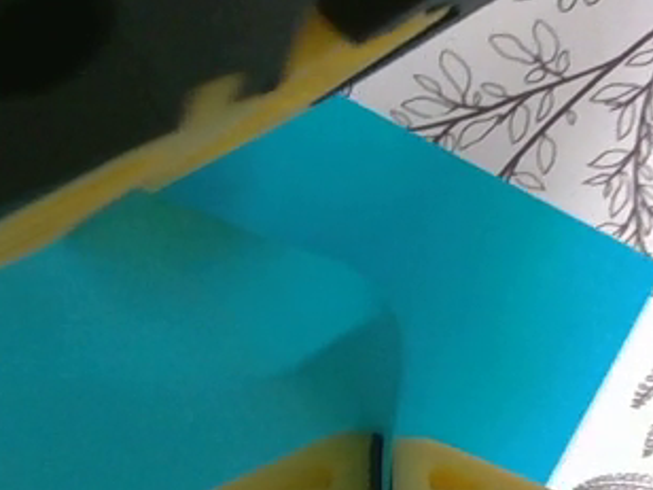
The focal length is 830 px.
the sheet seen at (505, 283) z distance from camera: 0.129 metres
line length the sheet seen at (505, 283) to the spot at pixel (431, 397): 0.021 metres
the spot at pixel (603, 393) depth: 0.131 metres
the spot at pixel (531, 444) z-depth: 0.130 metres
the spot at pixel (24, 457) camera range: 0.138 metres
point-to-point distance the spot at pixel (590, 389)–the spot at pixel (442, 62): 0.057 metres
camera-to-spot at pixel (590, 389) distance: 0.130 metres
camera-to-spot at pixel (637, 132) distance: 0.128 metres
